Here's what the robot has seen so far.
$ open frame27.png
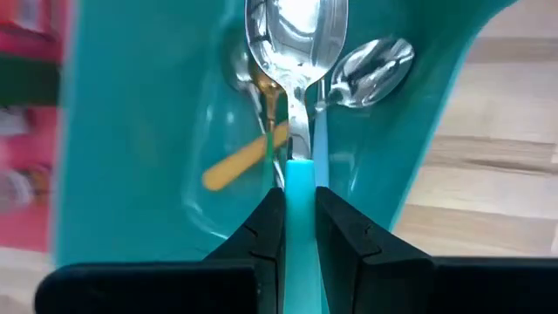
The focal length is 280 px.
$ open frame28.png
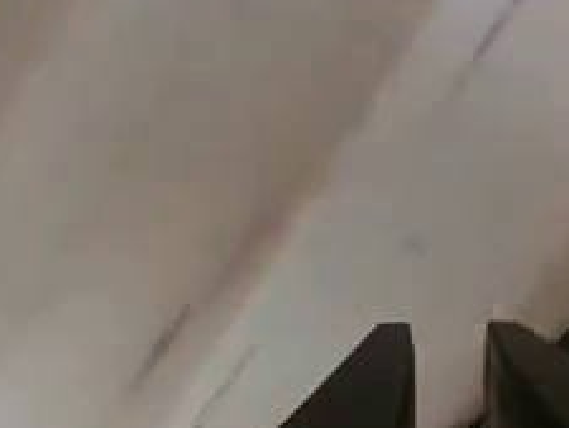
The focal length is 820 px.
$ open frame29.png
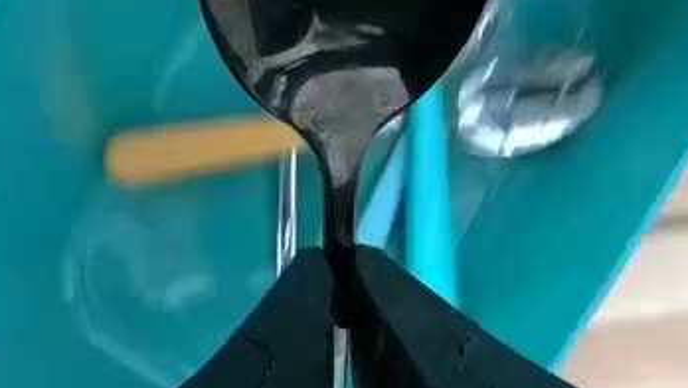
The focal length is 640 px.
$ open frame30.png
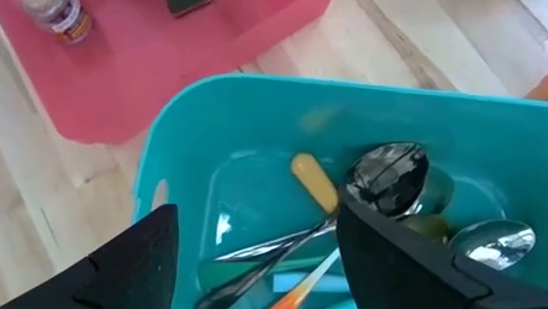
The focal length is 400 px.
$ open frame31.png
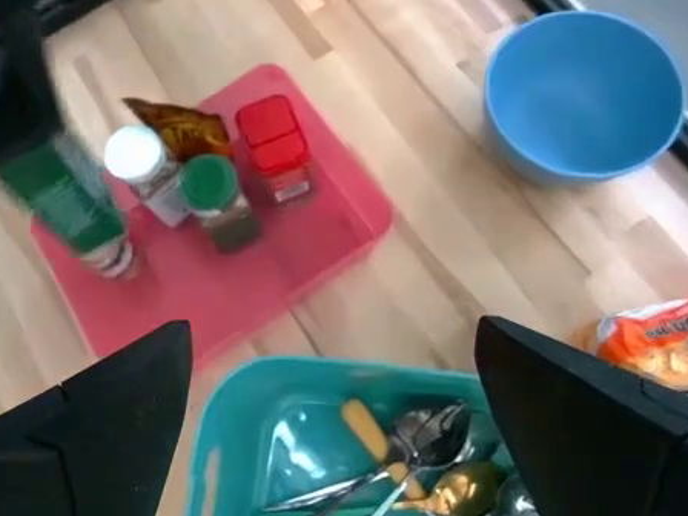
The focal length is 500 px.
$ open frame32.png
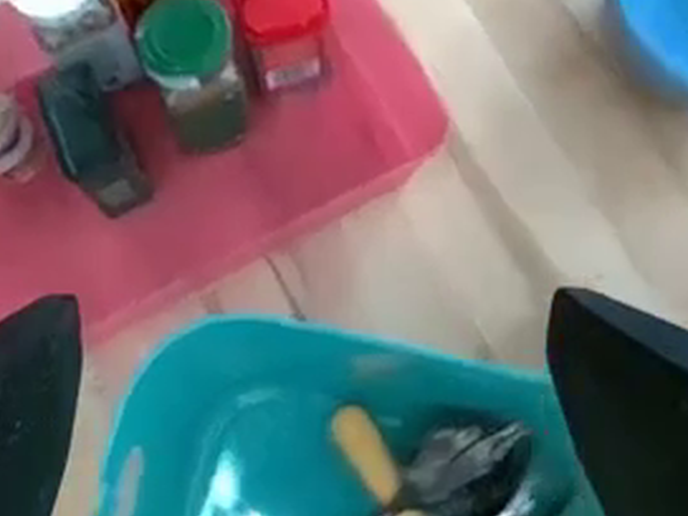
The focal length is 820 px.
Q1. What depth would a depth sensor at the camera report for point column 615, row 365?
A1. The depth is 3.8in.

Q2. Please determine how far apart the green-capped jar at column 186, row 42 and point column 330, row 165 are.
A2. My estimate is 5.1in.

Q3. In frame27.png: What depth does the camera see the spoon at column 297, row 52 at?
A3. Approximately 5.3in.

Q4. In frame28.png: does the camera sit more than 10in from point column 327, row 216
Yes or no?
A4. No

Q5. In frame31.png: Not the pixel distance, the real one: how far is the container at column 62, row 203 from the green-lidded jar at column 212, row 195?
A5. That's roughly 5.3in.

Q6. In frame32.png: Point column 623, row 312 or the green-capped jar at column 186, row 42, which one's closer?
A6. The nearer one is point column 623, row 312.

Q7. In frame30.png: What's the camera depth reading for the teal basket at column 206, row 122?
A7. Its depth is about 10.3in.

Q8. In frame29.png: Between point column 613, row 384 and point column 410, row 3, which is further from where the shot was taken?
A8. Probably point column 613, row 384.

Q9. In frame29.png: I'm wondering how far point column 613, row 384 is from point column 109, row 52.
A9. About 9.7in apart.

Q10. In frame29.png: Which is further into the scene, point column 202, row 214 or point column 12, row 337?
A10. Point column 202, row 214, by depth.

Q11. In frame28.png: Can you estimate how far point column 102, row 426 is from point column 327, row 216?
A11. Around 2.0in, point to point.

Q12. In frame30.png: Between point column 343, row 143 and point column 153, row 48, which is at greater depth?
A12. It's point column 153, row 48.

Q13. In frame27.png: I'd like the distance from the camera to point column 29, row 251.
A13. I'd say 13.5in.

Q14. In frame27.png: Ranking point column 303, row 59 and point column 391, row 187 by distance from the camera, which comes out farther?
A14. Point column 391, row 187 is the more distant one.

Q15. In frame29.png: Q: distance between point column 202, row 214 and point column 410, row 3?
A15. Close to 7.3in.

